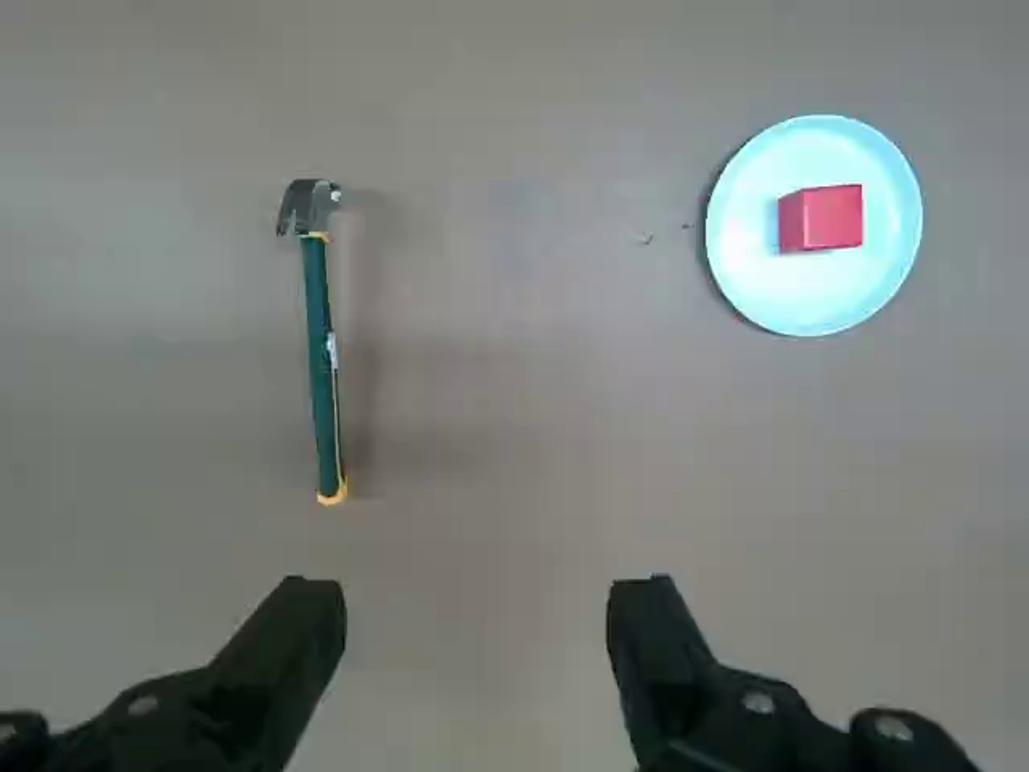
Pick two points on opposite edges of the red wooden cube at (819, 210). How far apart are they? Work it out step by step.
Actual span ≈ 4.9 cm
Edge pixels: (818, 187), (823, 250)
Span in pixels = √((823 - 818)² + (250 - 187)²) = 63 px
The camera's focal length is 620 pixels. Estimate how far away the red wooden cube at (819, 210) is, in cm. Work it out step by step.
Distance = focal length · actual span / span in pixels = 620 · 4.9 / 63 = 48.2 cm
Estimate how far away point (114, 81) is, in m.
0.529
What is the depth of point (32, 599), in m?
0.609
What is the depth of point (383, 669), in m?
0.617
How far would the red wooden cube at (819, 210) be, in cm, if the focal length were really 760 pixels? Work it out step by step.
Distance = focal length · actual span / span in pixels = 760 · 4.9 / 63 = 59.1 cm
